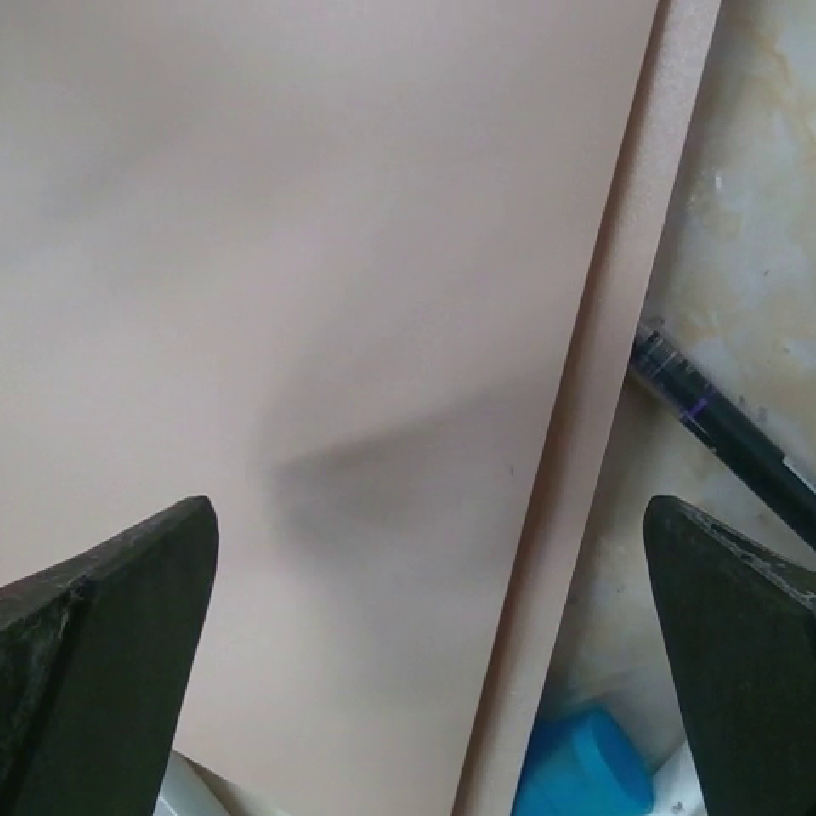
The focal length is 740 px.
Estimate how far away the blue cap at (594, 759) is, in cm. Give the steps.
Actual span: about 2.8 cm
Endpoints: (526, 759), (645, 759)
Span in the image = 645 - 526 = 119 px
Distance = focal length * actual span / span in the image = 740 * 2.8 / 119 = 17.4 cm
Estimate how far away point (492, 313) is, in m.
0.159
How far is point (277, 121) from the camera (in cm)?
17.0
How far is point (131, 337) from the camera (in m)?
0.194
